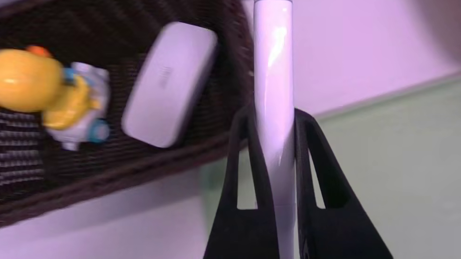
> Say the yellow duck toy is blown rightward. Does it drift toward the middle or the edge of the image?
the middle
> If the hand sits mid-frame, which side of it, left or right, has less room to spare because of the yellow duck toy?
left
